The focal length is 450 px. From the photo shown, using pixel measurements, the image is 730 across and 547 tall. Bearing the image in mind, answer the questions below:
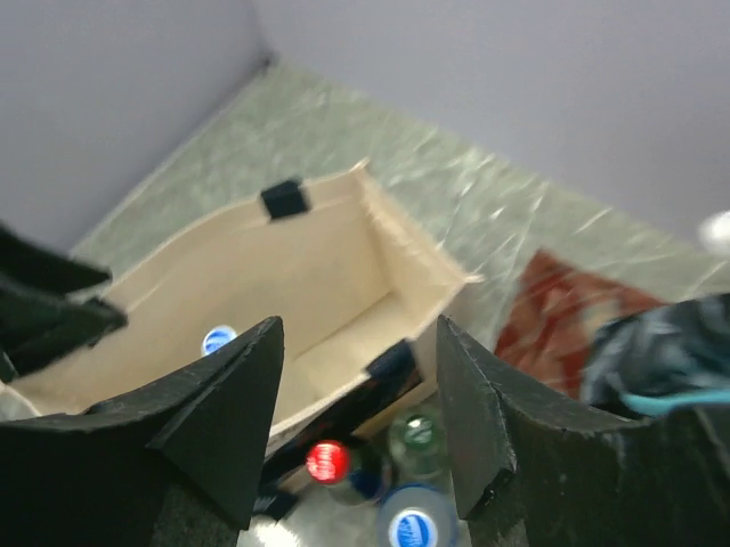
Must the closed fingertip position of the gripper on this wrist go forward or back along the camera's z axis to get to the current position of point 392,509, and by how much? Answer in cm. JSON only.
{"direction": "forward", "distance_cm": 17.8}

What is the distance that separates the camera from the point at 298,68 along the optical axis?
81.9 cm

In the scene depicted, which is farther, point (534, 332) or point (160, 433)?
point (534, 332)

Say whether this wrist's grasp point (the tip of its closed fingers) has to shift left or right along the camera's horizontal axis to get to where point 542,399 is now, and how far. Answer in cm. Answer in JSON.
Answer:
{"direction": "right", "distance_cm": 3.6}

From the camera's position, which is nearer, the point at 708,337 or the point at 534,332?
the point at 708,337

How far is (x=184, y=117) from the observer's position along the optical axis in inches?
30.94

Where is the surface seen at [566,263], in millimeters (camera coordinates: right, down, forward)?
(239, -9, 554)

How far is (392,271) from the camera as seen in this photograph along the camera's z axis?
50.1 cm

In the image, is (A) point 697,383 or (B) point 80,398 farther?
(B) point 80,398

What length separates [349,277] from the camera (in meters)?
0.497

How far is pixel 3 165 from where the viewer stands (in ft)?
1.951

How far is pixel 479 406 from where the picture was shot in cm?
8.2

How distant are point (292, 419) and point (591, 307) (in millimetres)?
378

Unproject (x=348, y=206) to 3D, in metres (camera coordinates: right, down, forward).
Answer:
(-0.022, -0.057, 0.399)

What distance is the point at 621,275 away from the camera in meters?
0.571

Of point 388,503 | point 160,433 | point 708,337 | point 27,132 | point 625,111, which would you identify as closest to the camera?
point 160,433

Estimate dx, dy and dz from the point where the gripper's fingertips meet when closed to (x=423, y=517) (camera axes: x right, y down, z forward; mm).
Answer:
(39, 147, 149)

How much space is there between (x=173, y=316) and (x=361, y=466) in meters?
0.208

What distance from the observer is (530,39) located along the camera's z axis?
0.503 m

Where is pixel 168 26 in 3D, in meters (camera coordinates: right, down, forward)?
(-0.317, -0.378, 0.685)

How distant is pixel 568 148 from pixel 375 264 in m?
0.308

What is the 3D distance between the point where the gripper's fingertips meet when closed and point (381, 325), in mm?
430

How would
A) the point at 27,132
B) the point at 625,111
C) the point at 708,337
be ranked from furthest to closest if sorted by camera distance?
1. the point at 27,132
2. the point at 625,111
3. the point at 708,337

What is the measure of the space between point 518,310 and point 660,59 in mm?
300

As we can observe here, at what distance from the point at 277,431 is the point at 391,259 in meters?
0.219

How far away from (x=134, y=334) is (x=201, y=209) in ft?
1.206

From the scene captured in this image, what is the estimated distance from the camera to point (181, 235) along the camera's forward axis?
37.1 cm
